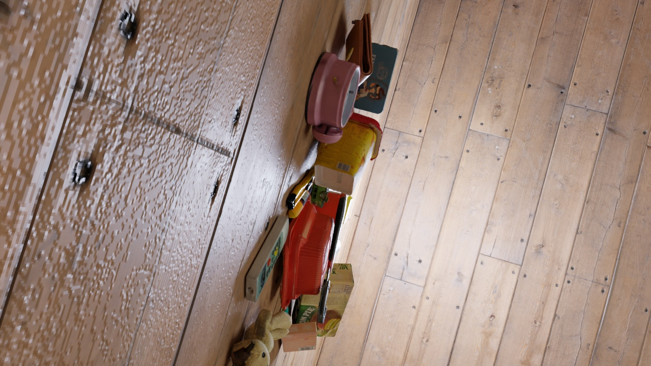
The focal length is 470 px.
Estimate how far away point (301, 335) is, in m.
1.12
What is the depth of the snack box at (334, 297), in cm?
113.2
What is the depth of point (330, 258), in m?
0.87
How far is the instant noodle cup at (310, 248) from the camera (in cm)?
88.4
